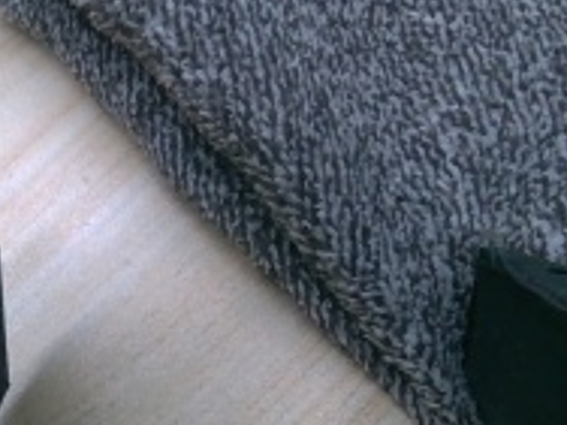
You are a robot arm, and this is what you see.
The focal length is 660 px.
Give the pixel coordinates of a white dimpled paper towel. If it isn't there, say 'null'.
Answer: null
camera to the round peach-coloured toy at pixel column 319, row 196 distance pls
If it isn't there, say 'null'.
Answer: null
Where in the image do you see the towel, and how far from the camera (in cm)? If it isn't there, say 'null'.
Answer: column 447, row 61, 11.5 cm
